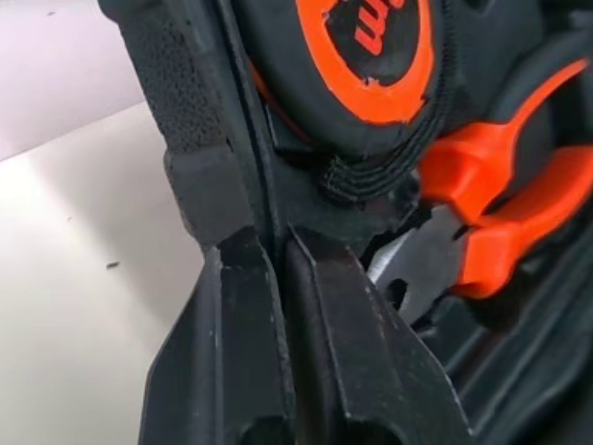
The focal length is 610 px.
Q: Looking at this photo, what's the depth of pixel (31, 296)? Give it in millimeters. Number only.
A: 166
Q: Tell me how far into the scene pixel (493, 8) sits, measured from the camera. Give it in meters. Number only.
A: 0.160
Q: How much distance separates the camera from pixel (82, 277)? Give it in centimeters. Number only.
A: 17.4
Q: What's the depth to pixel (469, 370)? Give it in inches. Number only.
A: 5.6
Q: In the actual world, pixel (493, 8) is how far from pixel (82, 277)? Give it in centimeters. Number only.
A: 13.3
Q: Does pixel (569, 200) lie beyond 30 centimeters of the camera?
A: no
